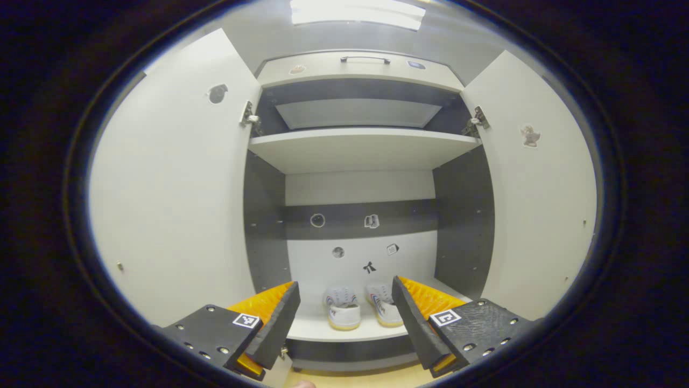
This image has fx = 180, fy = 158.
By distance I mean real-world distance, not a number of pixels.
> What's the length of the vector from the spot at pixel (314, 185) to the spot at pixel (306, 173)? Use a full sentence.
Measured point to point, the spot at pixel (314, 185) and the spot at pixel (306, 173) are 5.3 cm apart.
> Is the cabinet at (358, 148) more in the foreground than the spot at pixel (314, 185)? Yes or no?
yes
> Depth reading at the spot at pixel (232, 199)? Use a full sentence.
The spot at pixel (232, 199) lies at roughly 22.8 cm from the camera.
